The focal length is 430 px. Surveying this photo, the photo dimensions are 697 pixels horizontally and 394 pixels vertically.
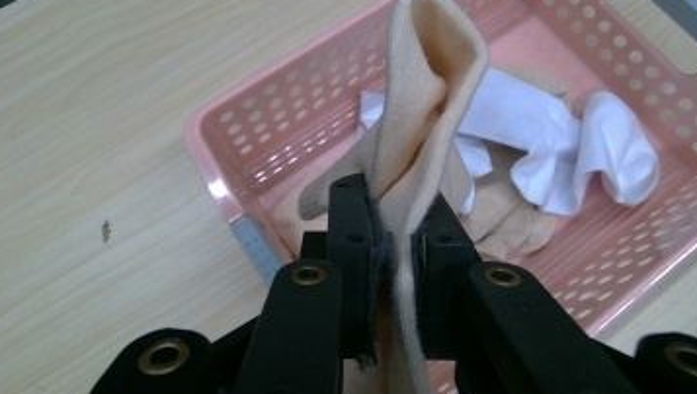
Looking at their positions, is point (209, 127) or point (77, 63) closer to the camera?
point (209, 127)

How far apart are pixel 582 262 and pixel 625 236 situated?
31 mm

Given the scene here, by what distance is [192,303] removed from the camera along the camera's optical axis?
0.931 ft

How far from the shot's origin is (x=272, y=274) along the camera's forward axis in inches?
8.12

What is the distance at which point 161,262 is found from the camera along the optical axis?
290 millimetres

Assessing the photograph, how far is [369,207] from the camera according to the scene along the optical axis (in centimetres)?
10.0

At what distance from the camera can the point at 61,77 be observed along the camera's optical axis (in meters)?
0.327

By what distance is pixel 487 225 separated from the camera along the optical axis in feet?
0.892

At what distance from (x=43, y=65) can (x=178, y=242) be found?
0.617ft

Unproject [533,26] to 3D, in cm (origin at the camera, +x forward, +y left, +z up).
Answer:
(34.2, -15.0, 13.9)

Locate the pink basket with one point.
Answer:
[223, 147]

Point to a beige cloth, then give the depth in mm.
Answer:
(428, 92), 95 mm

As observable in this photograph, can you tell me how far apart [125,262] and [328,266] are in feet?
0.865

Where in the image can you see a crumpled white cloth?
(555, 135)

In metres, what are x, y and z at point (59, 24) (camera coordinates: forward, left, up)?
(0.340, 0.237, 0.142)

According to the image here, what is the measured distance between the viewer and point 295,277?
0.242ft

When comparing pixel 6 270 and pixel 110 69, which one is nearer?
pixel 6 270

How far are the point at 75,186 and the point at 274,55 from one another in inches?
6.99

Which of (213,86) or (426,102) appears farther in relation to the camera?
(213,86)

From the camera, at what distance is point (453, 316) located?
0.081 m
